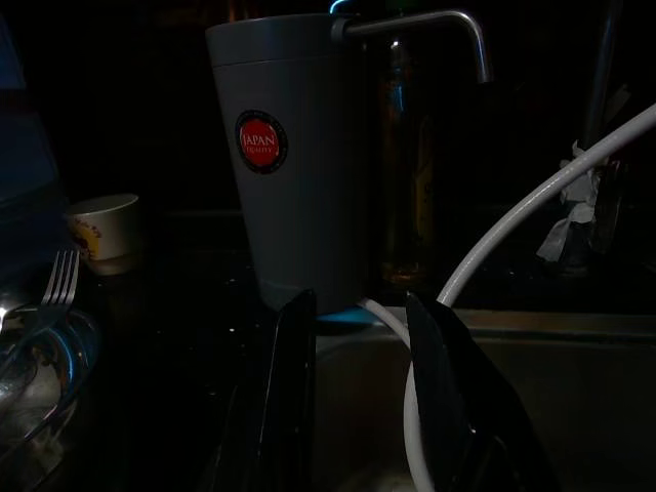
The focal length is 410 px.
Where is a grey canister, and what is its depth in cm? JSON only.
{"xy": [290, 84], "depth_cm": 29.6}
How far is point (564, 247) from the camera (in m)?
0.372
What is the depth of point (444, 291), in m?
0.275
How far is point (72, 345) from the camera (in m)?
0.226
